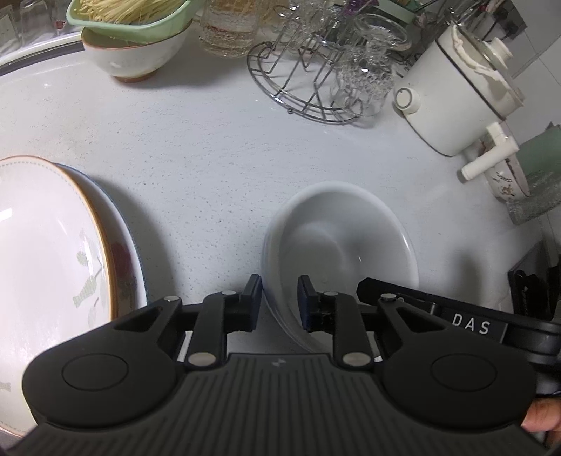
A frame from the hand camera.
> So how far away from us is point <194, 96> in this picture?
23.9 cm.
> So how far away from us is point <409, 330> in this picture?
6.9 cm.
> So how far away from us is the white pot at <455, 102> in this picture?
27.9 cm.
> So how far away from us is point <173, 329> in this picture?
7.9 cm.
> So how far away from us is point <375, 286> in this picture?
17.7 cm.
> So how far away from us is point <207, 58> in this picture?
26.8 cm.
